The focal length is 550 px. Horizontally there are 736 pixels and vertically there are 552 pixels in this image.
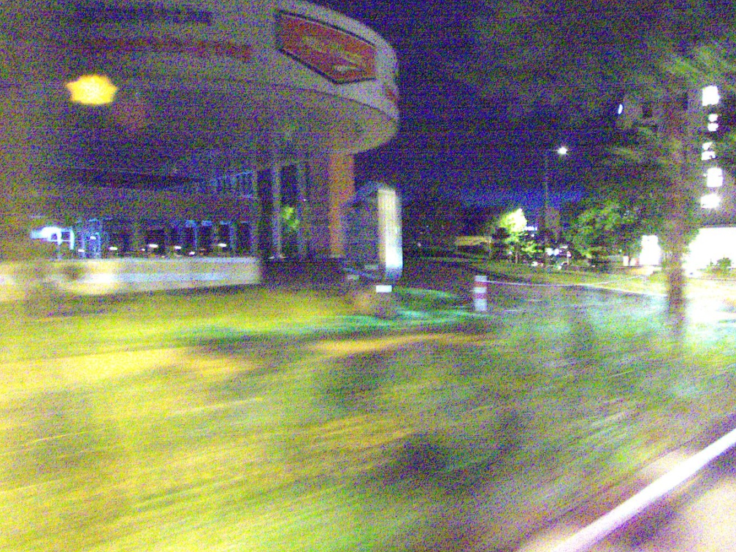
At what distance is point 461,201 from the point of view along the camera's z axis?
73.9 m

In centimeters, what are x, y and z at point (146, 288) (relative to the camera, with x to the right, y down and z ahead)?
(-595, 33, 1457)

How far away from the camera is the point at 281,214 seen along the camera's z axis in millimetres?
66019

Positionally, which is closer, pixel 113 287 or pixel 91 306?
pixel 91 306

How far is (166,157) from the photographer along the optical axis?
178 feet

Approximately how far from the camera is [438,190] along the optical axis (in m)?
74.6

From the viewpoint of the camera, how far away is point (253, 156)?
5476 cm

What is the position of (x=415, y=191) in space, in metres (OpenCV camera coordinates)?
(6.36, -11.04, 74.67)

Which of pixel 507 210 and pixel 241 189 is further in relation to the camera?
pixel 507 210

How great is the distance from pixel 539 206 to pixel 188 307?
37.8 m

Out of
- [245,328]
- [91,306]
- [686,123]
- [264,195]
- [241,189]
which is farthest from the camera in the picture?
[264,195]

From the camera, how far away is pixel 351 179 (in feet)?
178

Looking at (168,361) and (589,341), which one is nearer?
(168,361)

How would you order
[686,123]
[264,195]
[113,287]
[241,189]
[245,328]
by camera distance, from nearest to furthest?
[686,123] → [245,328] → [113,287] → [241,189] → [264,195]

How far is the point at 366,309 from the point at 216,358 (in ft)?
18.9

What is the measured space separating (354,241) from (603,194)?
139 feet

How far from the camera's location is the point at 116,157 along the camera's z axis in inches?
2103

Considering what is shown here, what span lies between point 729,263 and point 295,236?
140 ft

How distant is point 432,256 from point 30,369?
36.6 m

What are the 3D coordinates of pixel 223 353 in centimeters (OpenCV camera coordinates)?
(-201, 104, 756)

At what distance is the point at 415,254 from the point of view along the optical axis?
44487 mm

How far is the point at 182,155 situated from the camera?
5310cm

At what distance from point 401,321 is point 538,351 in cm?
463
